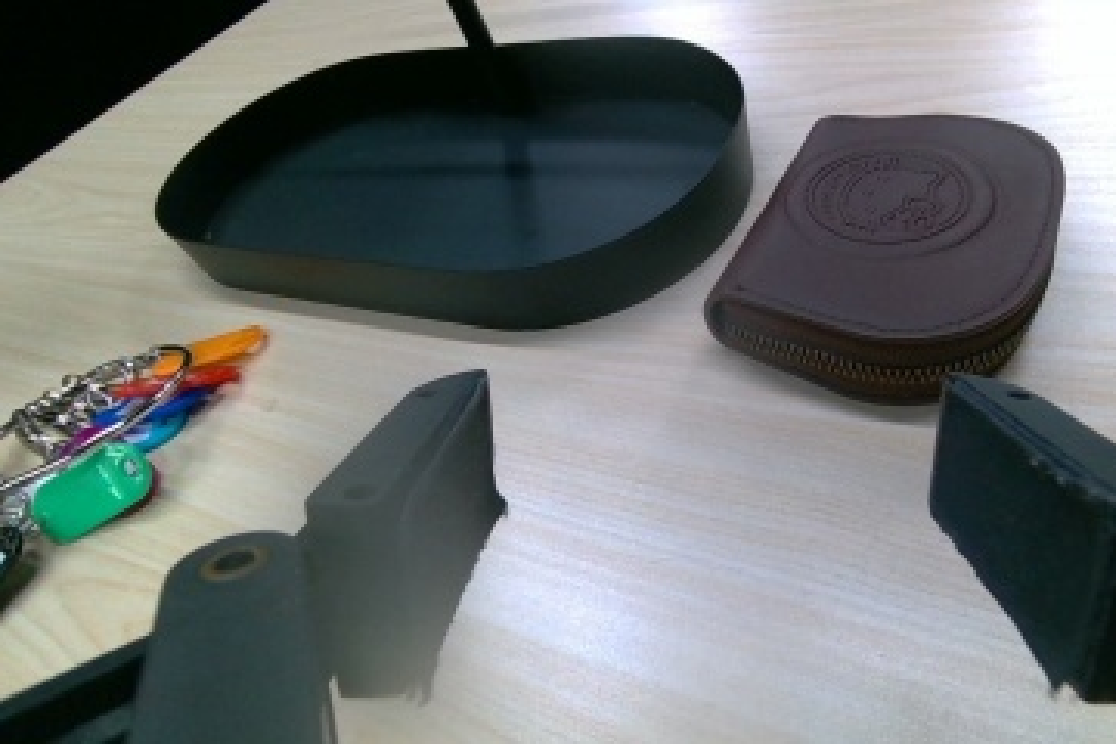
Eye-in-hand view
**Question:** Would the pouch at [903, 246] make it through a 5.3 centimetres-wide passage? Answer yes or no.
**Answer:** no

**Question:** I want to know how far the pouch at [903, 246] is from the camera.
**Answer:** 18.8 centimetres

